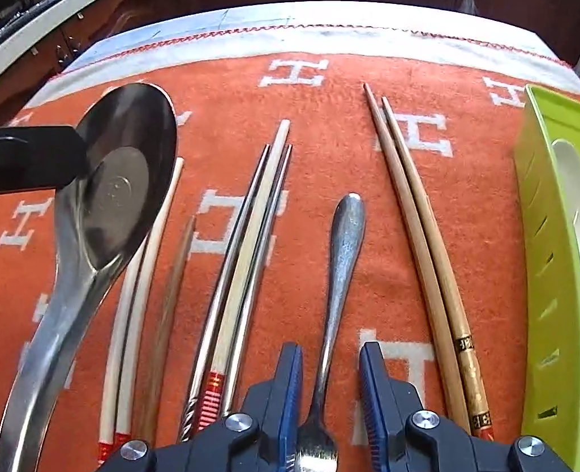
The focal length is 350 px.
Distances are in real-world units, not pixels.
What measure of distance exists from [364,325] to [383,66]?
219mm

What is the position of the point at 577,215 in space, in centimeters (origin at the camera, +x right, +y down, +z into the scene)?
(15.0, -1.5, 13.8)

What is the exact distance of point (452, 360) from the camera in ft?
0.39

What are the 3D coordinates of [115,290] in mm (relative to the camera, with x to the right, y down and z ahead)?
(-91, 26, 163)

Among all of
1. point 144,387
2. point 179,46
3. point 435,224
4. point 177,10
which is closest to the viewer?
point 144,387

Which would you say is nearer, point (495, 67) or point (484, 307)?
point (484, 307)

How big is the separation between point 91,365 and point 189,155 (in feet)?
0.45

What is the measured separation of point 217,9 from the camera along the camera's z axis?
0.78 meters

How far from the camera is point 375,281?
14.8 cm

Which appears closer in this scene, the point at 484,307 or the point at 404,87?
the point at 484,307

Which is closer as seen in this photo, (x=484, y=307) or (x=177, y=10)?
(x=484, y=307)

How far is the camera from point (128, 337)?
0.14m

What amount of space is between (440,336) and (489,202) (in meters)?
0.09

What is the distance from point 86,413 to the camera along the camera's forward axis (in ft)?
0.42

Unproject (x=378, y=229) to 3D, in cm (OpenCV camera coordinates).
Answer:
(4.2, -0.3, 16.3)

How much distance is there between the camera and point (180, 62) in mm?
307

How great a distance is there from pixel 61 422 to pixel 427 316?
0.592 feet

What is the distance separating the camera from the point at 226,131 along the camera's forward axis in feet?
0.73

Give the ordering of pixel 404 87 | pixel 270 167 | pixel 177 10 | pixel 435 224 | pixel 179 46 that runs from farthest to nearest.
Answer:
pixel 177 10 > pixel 179 46 > pixel 404 87 > pixel 270 167 > pixel 435 224

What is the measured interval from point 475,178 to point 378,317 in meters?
0.10

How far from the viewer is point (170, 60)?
316mm

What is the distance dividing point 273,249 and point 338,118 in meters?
0.11

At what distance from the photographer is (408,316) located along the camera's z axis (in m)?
0.14
